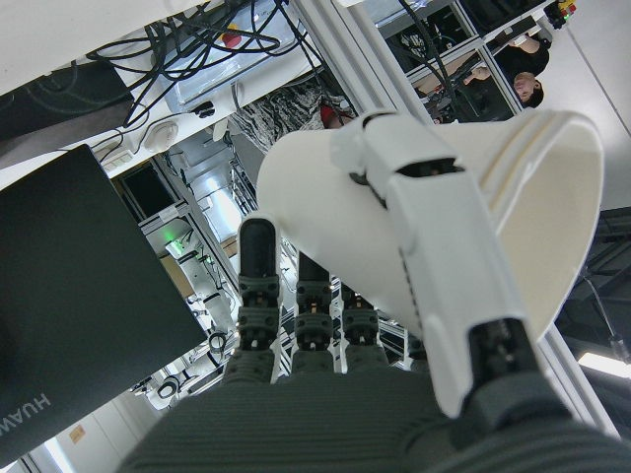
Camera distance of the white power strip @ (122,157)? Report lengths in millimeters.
1010 mm
